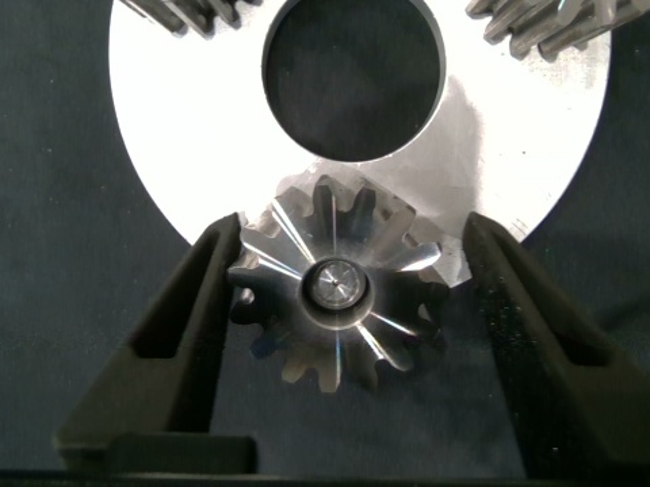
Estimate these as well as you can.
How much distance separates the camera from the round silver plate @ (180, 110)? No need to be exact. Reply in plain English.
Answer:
It's roughly 12 cm from the lens.
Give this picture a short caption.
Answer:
Gripper poised around a metal gear
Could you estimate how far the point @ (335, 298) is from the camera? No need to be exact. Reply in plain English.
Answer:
The point @ (335, 298) sits about 10 cm away.
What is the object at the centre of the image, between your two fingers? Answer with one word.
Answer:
Gear
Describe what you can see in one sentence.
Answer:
Two dark gripper fingers sit either side of a shiny toothed metal gear at the edge of a flat silver disc with a large central hole, with parts of two more gears visible at the top.
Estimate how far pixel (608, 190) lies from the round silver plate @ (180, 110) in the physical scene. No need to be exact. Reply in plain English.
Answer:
Looks like 13 cm.
